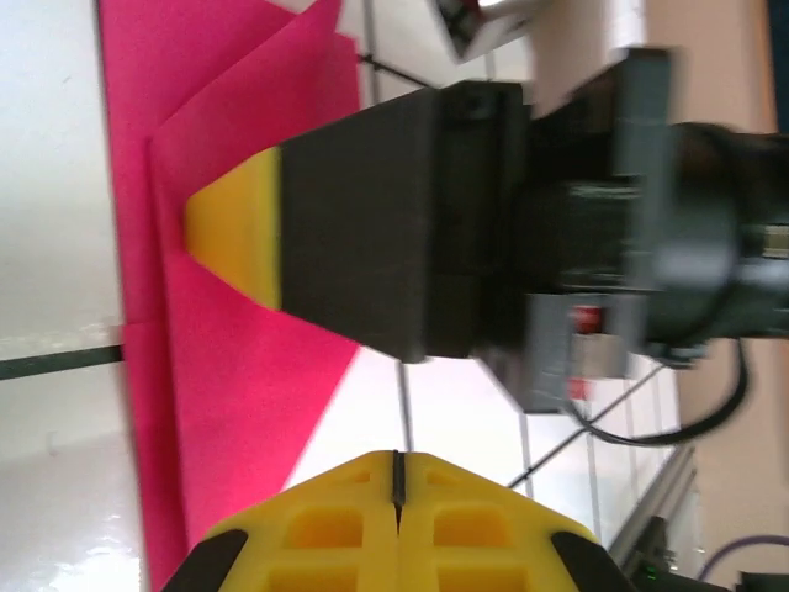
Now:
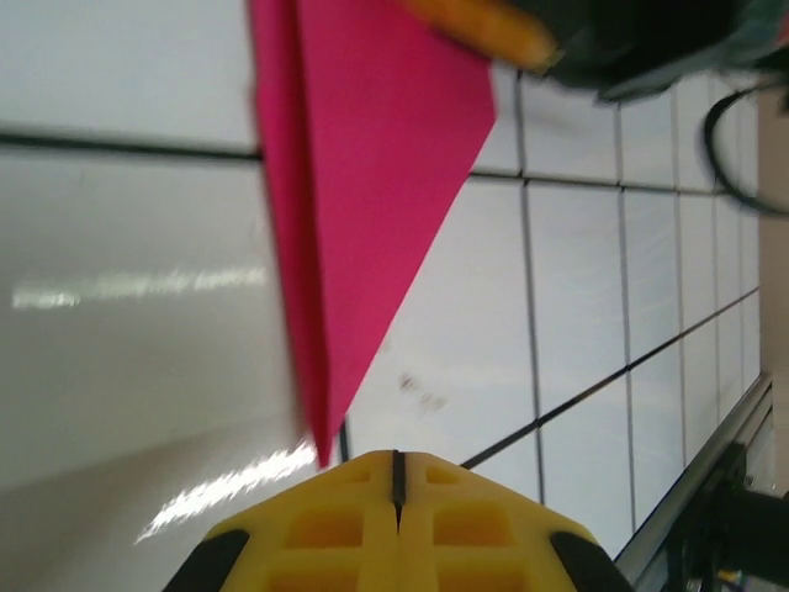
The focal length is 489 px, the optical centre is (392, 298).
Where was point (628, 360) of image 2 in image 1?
[528, 466]
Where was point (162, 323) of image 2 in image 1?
out of view
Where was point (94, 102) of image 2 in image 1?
out of view
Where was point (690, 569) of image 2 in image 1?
out of view
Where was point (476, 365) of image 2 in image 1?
hidden
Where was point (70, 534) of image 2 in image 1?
out of view
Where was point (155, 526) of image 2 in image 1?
out of view
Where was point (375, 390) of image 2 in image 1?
hidden
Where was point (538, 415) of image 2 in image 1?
hidden
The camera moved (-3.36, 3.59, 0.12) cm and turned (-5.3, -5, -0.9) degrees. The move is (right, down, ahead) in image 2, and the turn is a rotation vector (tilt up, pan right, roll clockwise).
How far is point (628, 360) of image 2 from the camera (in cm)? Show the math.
Same point in image 1: (528, 466)
Lens distortion: small
With the camera's turn undone = (528, 466) rotated by (5.3, 5, 0.9) degrees = (568, 423)
Shift in y = 423 − 360 = 63 px
Pixels from centre = 423 − 298 = 125 px
Depth = (focal length × move down − pixels from centre × move ahead) ÷ shift = (489 × 3.59 − 125 × 0.12) ÷ 63 = (1755.51 − 15) ÷ 63 = 1740.51 ÷ 63 = 27.6 cm
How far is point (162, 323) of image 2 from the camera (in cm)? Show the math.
Same point in image 1: out of view, so can't triangulate
Depth by eye ≈ 9.8 cm
